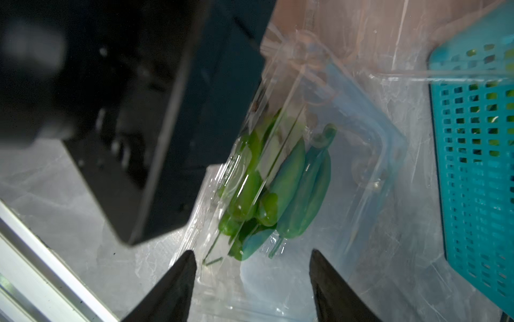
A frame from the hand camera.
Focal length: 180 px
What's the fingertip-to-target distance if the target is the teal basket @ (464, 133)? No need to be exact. 27 cm
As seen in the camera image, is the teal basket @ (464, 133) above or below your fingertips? above
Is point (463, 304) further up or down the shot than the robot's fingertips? down
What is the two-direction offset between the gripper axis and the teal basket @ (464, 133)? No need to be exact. right: 24 cm, up: 2 cm
